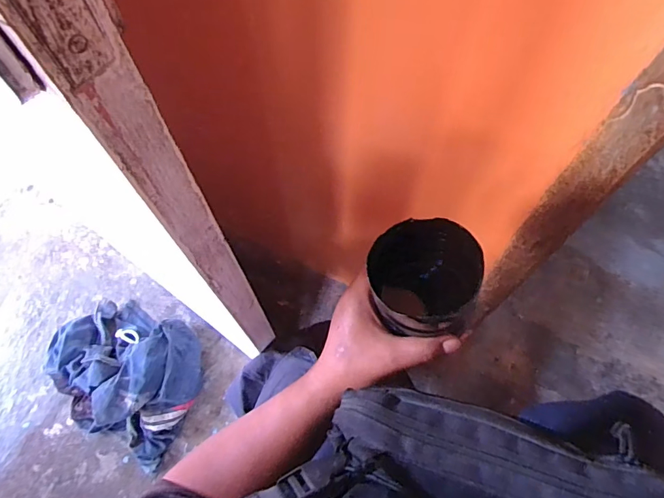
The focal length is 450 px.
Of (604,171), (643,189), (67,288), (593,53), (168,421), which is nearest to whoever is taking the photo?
(593,53)

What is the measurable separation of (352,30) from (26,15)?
33.7 centimetres

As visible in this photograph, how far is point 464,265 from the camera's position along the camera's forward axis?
394 millimetres

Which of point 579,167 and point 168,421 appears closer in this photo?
point 579,167

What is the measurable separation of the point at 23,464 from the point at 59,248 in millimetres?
453

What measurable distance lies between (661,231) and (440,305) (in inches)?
37.17

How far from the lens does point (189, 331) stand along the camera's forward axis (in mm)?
947

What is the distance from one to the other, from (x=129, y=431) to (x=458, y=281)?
75.4cm

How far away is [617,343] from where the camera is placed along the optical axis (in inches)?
37.35

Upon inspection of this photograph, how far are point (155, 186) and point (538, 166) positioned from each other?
0.376 m

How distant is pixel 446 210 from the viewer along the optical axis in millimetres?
604

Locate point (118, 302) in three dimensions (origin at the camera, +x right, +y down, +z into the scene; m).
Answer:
(-0.474, 0.118, 1.005)

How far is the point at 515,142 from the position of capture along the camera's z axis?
457 millimetres

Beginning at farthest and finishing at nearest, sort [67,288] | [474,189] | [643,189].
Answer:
[643,189], [67,288], [474,189]

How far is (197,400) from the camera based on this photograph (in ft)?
2.977

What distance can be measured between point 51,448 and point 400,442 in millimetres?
844

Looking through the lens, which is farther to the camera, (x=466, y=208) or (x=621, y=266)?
(x=621, y=266)

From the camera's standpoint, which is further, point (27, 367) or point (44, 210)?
point (44, 210)

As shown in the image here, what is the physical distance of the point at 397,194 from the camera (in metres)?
0.631

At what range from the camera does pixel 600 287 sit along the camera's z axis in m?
1.002

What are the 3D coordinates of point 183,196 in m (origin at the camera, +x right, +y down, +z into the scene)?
(-0.096, -0.034, 0.291)

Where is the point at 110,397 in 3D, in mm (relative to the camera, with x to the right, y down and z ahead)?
(-407, 272, 829)

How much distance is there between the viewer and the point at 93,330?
944mm
